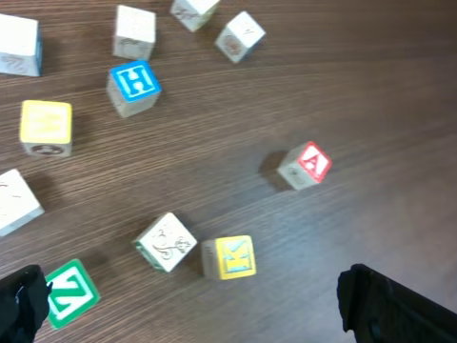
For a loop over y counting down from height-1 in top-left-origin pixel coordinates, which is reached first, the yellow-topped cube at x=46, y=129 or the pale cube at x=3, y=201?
the pale cube
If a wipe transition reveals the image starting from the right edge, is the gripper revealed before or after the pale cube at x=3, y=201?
before
